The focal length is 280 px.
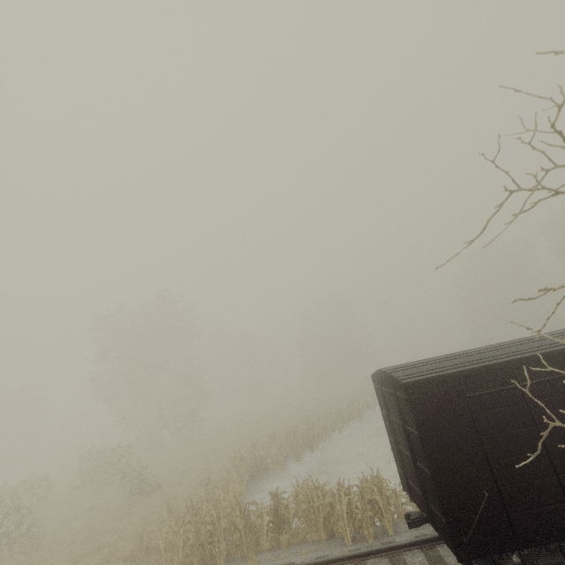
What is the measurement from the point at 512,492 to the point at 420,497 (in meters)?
2.24

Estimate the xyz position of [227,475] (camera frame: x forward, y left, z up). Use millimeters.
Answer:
(16969, 3314, -11586)

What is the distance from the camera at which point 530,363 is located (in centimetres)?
682

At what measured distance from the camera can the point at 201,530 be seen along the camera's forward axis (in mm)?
9812

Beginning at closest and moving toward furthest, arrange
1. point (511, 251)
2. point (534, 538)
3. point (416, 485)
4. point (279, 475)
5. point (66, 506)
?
point (534, 538)
point (416, 485)
point (279, 475)
point (66, 506)
point (511, 251)

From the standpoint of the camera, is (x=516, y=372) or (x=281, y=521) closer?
(x=516, y=372)

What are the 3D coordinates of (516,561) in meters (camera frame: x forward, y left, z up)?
(6.76, -5.59, -6.69)

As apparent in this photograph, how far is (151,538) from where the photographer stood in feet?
40.6

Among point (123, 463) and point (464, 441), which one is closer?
point (464, 441)

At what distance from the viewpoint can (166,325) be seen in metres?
34.2

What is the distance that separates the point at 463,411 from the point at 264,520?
8254mm

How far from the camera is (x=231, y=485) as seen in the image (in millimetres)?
13594

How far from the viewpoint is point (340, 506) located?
954 centimetres

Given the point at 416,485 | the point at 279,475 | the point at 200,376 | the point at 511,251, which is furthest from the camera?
the point at 511,251

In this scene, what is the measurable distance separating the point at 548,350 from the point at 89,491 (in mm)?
29836

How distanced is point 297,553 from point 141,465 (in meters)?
13.5

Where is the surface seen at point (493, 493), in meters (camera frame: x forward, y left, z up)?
(6.24, -4.65, -4.65)

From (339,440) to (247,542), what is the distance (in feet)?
46.9
